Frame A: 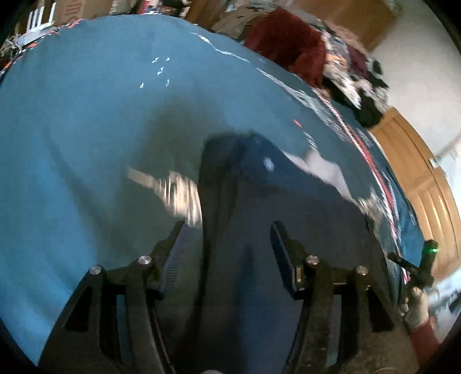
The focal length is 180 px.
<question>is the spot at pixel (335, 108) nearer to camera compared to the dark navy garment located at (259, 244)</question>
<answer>Nope</answer>
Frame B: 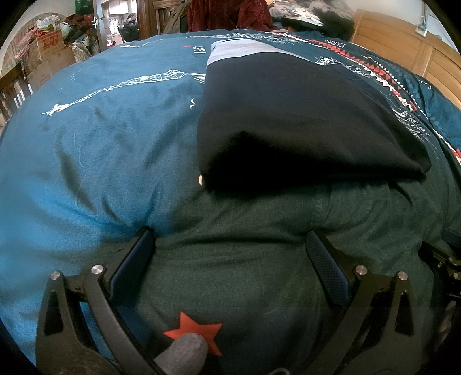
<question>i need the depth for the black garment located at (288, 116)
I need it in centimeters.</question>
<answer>The black garment located at (288, 116) sits about 11.0 cm away.</answer>
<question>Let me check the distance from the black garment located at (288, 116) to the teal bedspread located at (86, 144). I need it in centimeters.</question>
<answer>Approximately 17.1 cm.</answer>
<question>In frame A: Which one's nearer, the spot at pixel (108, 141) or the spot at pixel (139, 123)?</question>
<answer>Pretty sure it's the spot at pixel (108, 141).</answer>
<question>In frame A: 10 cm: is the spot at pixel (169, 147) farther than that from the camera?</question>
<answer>Yep</answer>
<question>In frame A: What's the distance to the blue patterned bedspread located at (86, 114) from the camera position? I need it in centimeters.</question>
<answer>Estimated at 12.5 cm.</answer>
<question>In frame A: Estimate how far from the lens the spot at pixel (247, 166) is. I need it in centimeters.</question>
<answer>About 18.5 cm.</answer>
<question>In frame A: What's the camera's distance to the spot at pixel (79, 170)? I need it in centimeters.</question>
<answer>About 10.4 cm.</answer>
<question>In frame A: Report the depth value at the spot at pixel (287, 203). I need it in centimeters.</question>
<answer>I'd estimate 18.7 cm.</answer>
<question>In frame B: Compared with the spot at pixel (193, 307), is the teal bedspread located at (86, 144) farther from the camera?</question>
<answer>Yep</answer>
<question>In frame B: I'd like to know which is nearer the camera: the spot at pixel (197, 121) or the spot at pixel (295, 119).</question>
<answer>The spot at pixel (295, 119) is closer to the camera.</answer>
